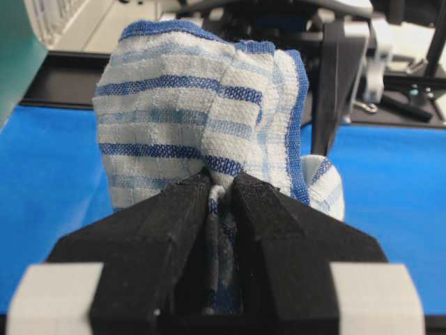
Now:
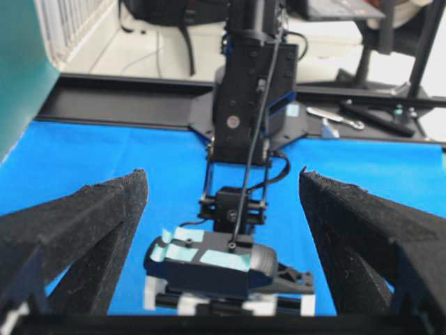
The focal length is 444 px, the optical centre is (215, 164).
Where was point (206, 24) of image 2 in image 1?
out of view
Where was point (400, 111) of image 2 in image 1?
[416, 91]
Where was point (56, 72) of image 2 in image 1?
[44, 51]
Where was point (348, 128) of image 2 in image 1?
[359, 111]
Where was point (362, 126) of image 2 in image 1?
[375, 109]
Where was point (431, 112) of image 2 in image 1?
out of view
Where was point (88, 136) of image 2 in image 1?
[77, 123]
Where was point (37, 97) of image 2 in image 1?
[22, 79]
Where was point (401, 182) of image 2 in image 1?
[419, 173]
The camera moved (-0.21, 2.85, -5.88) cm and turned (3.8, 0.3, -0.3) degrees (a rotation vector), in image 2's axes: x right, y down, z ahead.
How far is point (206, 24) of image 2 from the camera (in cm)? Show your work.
Same point in image 1: out of view, so can't triangulate
Depth by eye ≈ 140.7 cm
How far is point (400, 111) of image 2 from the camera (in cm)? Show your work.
Same point in image 1: (416, 91)
Lens distortion: small
Without the rotation = (416, 91) rotated by (-3.8, -0.3, 0.3) degrees = (412, 122)
Parallax in x = 412 - 400 = 12 px
Pixels from centre = 412 - 215 = 197 px
Depth = (focal length · move right - pixels from centre · move ahead) / parallax = (444 · (-0.21) - 197 · (-5.88)) / 12 = (-93.24 - (-1158.36)) / 12 = 1065.12 / 12 = 88.8 cm
